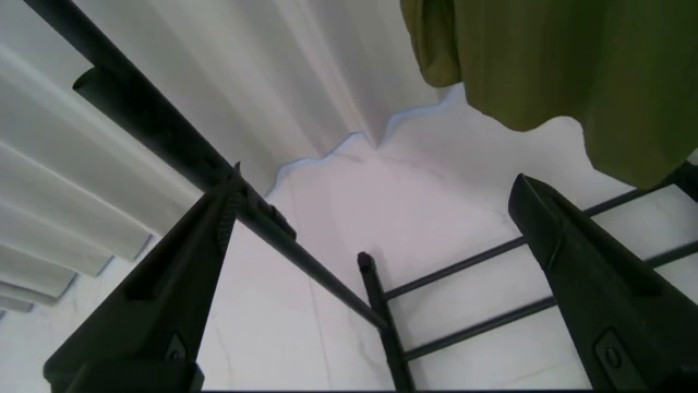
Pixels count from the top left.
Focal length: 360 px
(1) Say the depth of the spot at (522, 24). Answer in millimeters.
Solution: around 334 mm
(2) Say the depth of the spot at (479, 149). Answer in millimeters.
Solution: around 959 mm
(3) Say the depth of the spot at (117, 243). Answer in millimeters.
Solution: around 1162 mm
